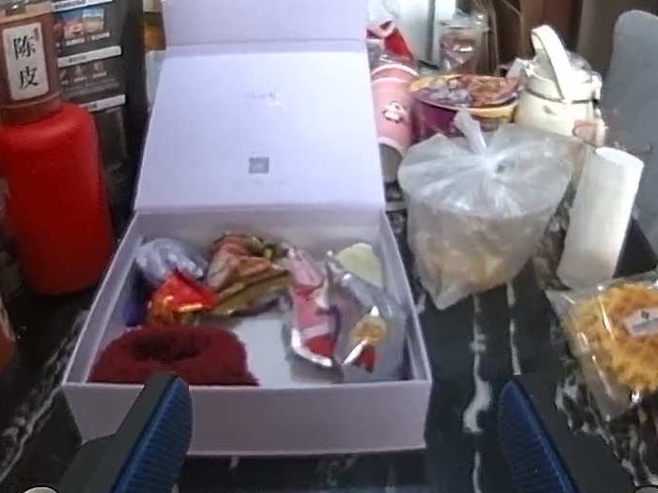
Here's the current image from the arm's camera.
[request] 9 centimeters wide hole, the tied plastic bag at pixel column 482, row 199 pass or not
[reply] no
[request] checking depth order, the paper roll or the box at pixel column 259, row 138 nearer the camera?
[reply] paper roll
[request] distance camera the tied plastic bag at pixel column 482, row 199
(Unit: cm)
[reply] 47
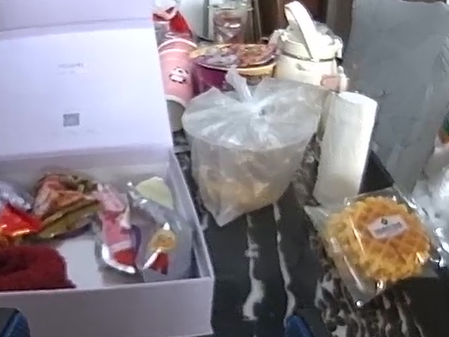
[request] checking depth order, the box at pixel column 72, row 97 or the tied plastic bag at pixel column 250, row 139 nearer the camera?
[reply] tied plastic bag
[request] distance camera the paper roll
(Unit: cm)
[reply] 45
